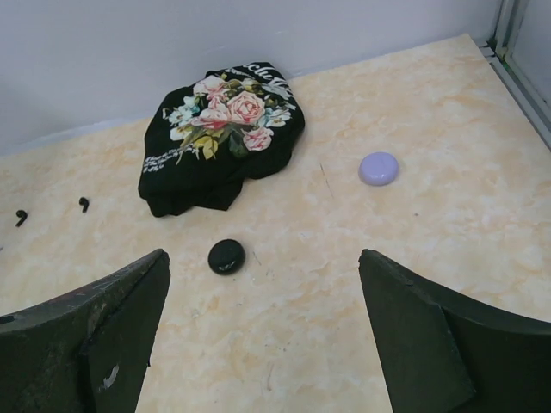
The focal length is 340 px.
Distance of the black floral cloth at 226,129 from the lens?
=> The depth is 0.484 m.
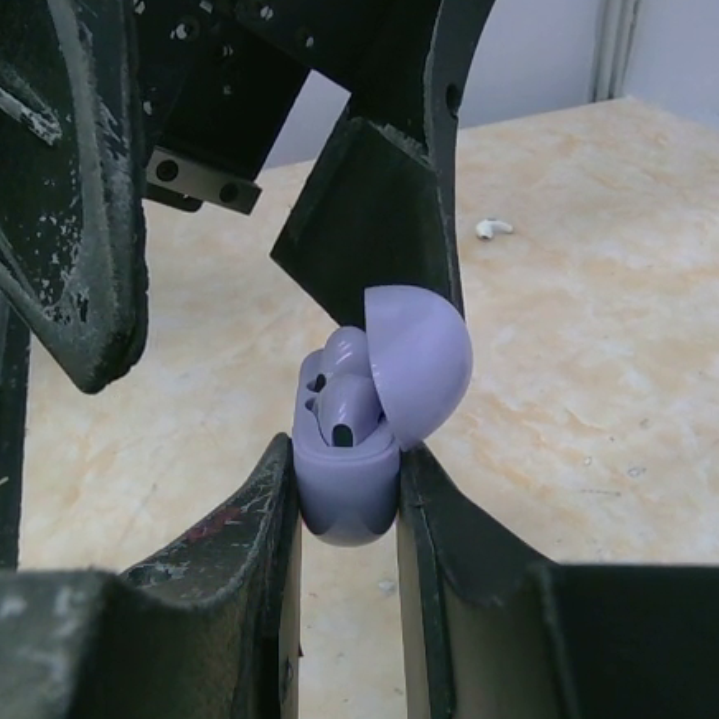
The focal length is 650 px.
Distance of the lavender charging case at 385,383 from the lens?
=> The depth is 0.115 m.
